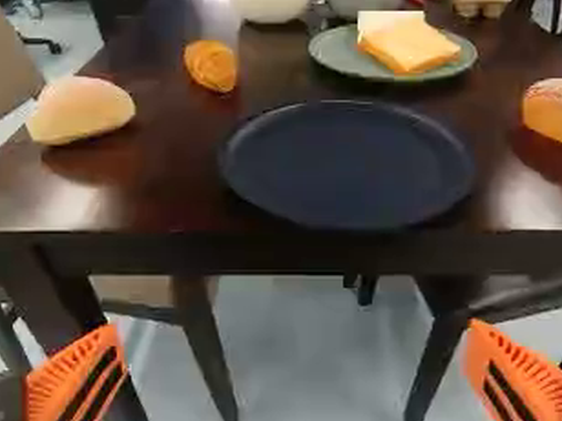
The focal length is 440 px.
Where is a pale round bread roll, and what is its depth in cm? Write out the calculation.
Pixel: (81, 110)
Opposite edges: (26, 121), (128, 94)
Size in the image = √((128 - 26)² + (121 - 94)²) = 106 px
Real size ≈ 11.1 cm
Depth = focal length × real size / size in the image = 440 × 11.1 / 106 = 46.1 cm
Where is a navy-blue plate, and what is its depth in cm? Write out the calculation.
Pixel: (347, 168)
Opposite edges: (219, 166), (473, 166)
Size in the image = 473 - 219 = 254 px
Real size ≈ 24.4 cm
Depth = focal length × real size / size in the image = 440 × 24.4 / 254 = 42.3 cm
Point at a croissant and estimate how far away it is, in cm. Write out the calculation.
Pixel: (212, 66)
Opposite edges: (185, 66), (236, 66)
Size in the image = 236 - 185 = 51 px
Real size ≈ 7.3 cm
Depth = focal length × real size / size in the image = 440 × 7.3 / 51 = 63.0 cm
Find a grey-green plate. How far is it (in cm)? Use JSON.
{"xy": [333, 53], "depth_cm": 68.7}
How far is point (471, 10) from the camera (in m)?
0.85
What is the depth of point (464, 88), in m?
0.60
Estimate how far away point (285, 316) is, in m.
1.19
